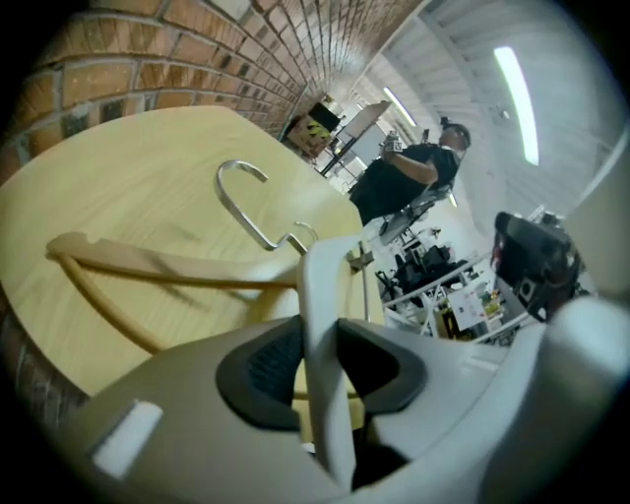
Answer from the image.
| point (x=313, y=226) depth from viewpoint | 27.4 cm |
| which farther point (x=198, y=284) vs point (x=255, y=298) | point (x=255, y=298) |
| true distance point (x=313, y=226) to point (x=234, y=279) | 18.0 cm |
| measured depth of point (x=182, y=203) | 12.5 cm |
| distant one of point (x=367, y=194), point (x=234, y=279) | point (x=367, y=194) |
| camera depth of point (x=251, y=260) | 15.2 cm |
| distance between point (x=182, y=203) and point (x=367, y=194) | 102.6 cm |
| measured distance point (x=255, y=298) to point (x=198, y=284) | 5.2 cm |
